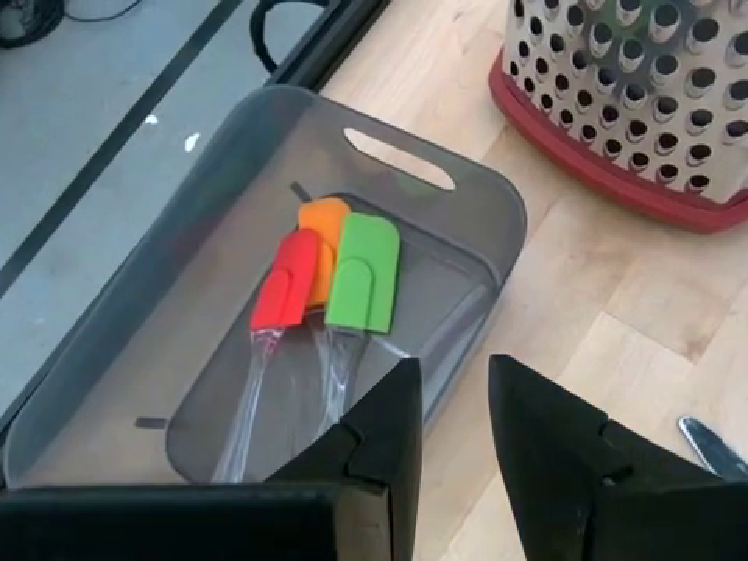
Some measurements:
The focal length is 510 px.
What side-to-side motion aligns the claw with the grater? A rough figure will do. Close to 0.09 meters to the right.
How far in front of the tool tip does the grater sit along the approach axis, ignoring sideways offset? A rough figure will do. Roughly 0.09 meters.
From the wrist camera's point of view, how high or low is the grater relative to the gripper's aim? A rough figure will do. 0.06 meters up.
